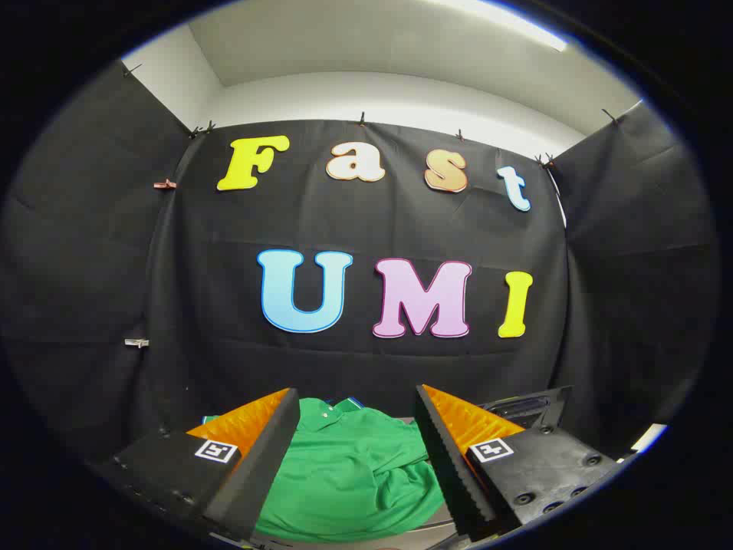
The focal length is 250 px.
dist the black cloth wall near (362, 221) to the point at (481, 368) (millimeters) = 798
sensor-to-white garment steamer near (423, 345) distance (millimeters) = No white garment steamer in this image.
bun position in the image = Not in this picture.
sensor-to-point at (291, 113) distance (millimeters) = 989
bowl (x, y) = Not in view.
